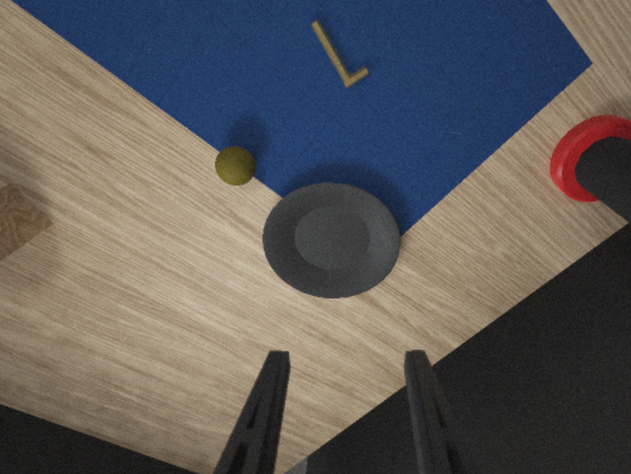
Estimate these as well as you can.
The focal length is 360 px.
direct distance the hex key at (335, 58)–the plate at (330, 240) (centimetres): 20
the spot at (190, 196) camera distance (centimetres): 43
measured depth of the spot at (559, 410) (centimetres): 47
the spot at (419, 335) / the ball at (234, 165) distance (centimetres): 35
